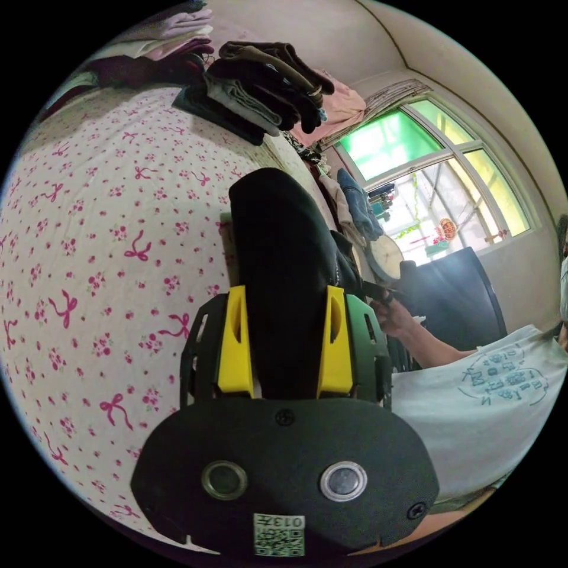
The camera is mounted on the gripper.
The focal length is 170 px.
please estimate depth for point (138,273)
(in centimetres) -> 13.1 cm.
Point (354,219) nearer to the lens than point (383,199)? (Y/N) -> Y.
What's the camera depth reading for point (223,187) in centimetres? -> 25.9 cm.
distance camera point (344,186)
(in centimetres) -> 73.8 cm.
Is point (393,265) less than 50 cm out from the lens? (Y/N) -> N.
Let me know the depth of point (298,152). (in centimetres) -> 99.1 cm.
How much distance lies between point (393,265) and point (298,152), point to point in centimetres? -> 108.8 cm.
